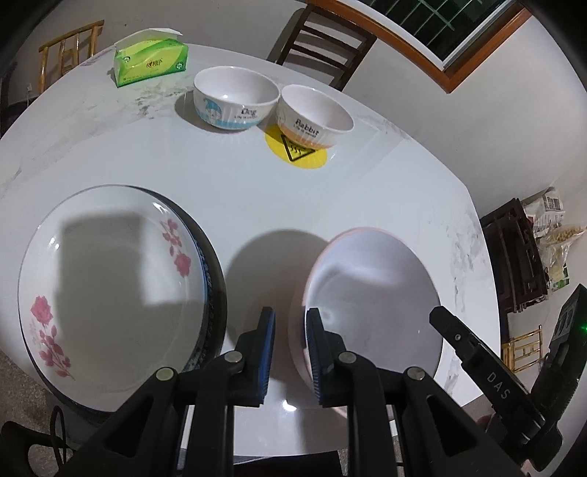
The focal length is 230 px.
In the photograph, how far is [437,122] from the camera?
3.093 ft

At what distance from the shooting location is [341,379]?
7.0 centimetres

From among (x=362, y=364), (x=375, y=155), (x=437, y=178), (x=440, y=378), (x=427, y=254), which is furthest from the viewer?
(x=437, y=178)

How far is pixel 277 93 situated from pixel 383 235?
9.09 inches

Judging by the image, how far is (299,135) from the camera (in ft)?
0.86

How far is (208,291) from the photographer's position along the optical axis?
0.496 feet

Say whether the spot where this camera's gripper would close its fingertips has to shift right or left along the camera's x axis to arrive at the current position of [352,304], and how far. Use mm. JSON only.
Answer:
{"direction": "right", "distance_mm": 60}

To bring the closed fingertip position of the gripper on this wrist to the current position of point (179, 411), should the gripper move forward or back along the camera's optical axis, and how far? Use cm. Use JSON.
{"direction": "back", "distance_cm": 7.3}

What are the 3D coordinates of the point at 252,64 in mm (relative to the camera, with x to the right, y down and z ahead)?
(-84, -440, 379)

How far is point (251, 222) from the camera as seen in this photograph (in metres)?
0.23

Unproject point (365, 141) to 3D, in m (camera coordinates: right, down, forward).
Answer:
(0.154, -0.225, 0.395)

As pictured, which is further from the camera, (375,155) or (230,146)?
(375,155)

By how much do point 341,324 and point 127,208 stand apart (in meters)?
0.22

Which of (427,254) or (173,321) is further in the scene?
(427,254)

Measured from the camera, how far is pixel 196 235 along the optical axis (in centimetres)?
17.1

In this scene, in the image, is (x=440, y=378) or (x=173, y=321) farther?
(x=440, y=378)

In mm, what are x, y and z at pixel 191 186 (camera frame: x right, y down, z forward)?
(-103, -70, 214)

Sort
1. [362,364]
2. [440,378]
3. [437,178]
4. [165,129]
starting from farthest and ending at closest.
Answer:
[437,178] > [440,378] > [165,129] > [362,364]

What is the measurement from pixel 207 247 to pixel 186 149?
5.64 inches

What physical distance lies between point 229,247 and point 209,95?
0.567 ft

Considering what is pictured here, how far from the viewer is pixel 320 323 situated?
104 mm

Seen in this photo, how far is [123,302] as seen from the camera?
14.5 centimetres

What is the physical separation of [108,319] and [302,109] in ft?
1.22

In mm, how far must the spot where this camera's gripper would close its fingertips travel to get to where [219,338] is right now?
61

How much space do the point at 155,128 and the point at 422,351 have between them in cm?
38.8

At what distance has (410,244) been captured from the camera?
323 mm

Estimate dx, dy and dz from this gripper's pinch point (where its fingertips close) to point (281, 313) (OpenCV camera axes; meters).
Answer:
(-0.006, 0.021, 0.073)
